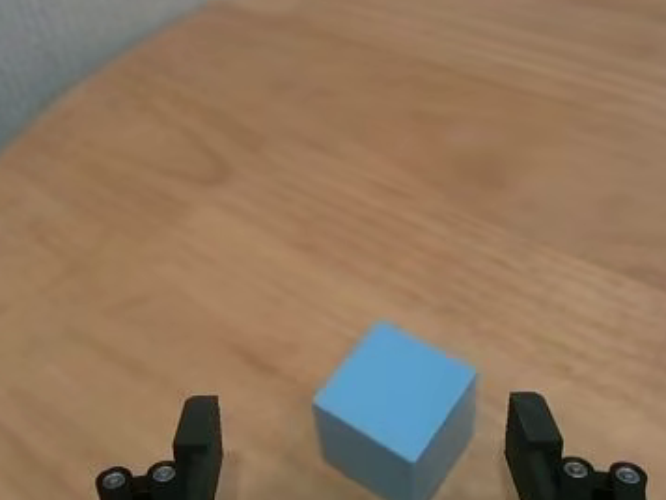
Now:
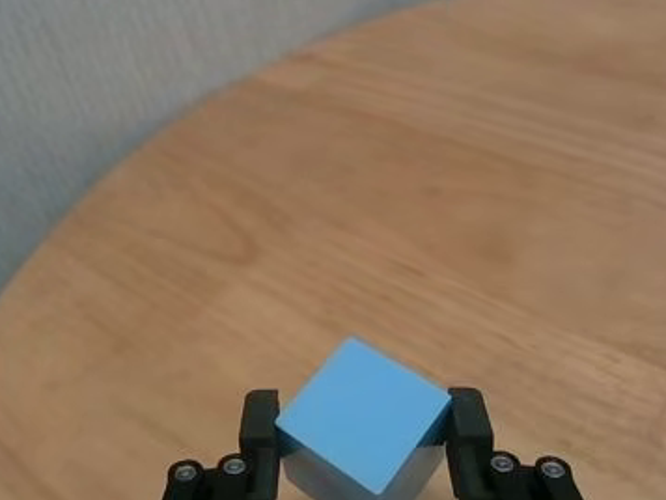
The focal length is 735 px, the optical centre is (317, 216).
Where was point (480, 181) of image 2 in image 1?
[470, 106]
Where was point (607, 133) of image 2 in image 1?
[603, 61]
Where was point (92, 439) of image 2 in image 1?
[40, 365]
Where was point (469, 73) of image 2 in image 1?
[456, 1]
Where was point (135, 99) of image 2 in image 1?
[96, 16]
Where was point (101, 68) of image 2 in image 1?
out of view
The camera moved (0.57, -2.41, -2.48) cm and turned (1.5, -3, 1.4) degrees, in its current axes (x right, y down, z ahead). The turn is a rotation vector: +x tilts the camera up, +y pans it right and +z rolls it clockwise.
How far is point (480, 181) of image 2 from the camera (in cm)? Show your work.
Match in image 1: (470, 106)
Lens distortion: small
Without the rotation = (470, 106) rotated by (-1.5, 3, -1.4) degrees = (507, 120)
Disparity in y = 120 - 181 = -61 px
Pixels from centre = 120 - 216 = -96 px
Depth = (focal length × move down - pixels from centre × move ahead) / disparity = (735 × (-2.41) - (-96) × (-2.48)) / (-61) = (-1771.35 - 238.08) / (-61) = -2009.43 / (-61) = 32.9 cm
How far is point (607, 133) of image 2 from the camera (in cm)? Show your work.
Match in image 1: (603, 61)
Lens distortion: small
Without the rotation = (603, 61) rotated by (-1.5, 3, -1.4) degrees = (643, 70)
Disparity in y = 70 - 133 = -63 px
Pixels from centre = 70 - 216 = -146 px
Depth = (focal length × move down - pixels from centre × move ahead) / disparity = (735 × (-2.41) - (-146) × (-2.48)) / (-63) = (-1771.35 - 362.08) / (-63) = -2133.43 / (-63) = 33.9 cm
